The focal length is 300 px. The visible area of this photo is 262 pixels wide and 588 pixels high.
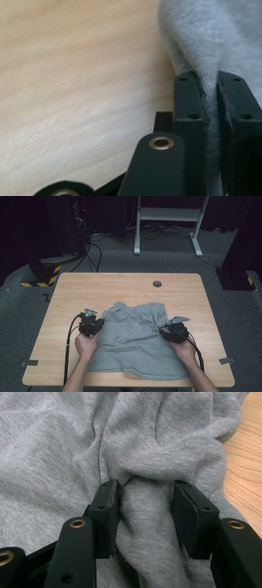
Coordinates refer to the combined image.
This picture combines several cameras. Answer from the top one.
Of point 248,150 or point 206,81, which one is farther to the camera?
point 206,81

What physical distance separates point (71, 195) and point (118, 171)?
0.070 meters

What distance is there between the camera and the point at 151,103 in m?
0.149

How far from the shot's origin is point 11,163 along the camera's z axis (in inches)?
5.42

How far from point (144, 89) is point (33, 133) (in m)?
0.055

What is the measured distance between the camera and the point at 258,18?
0.166m

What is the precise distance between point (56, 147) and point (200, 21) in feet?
0.285

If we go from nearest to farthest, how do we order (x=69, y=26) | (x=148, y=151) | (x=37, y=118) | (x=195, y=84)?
(x=148, y=151) → (x=195, y=84) → (x=37, y=118) → (x=69, y=26)

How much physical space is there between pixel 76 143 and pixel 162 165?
81mm

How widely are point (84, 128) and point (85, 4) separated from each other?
0.077 meters

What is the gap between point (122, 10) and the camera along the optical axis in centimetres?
17.6

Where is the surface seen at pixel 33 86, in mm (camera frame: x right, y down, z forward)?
(-47, -6, 154)

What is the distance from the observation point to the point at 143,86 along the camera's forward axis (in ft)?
0.504

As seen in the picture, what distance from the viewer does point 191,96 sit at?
91 millimetres

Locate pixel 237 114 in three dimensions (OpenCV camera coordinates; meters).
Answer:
(0.029, 0.005, 0.079)

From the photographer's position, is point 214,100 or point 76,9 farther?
point 76,9

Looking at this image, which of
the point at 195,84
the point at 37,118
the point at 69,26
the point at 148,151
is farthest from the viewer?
the point at 69,26

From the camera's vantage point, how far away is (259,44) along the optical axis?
161 millimetres

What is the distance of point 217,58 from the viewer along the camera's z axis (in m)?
0.120

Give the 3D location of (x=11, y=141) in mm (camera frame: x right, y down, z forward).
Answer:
(-52, 19, 142)

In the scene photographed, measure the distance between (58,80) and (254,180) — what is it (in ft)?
0.356

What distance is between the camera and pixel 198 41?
0.407 ft

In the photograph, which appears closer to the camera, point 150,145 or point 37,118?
point 150,145
